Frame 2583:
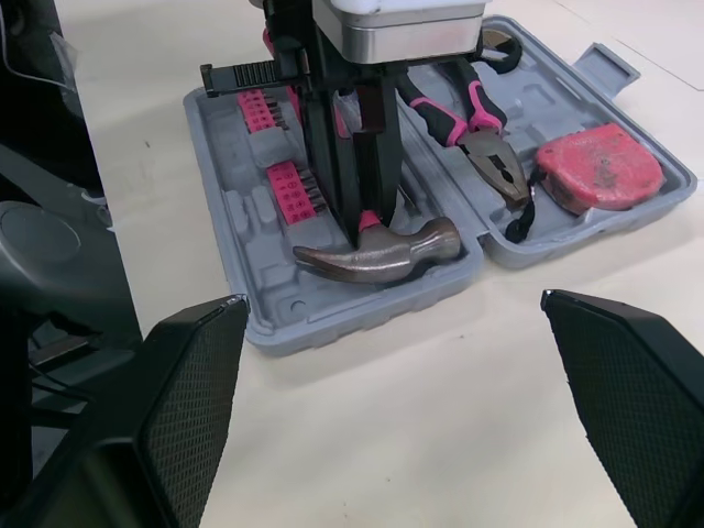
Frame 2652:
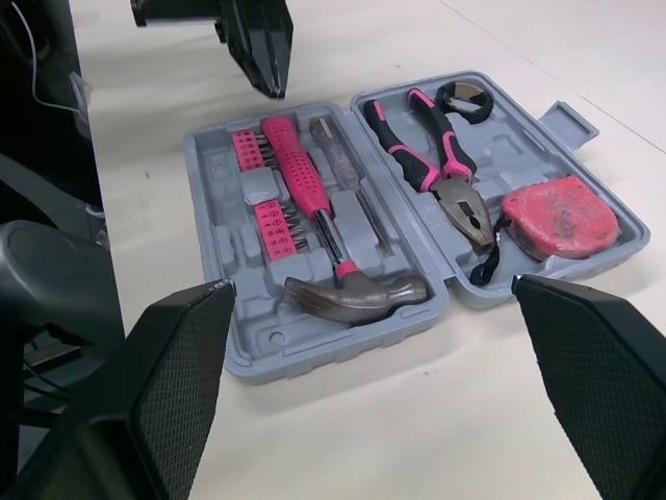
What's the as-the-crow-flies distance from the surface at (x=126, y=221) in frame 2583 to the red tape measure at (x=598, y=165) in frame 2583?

27.1 cm

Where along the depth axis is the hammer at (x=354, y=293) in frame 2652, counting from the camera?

21.6 cm

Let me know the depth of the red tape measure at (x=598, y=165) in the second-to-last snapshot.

23.4 cm

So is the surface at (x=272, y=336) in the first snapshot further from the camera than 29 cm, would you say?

Nope

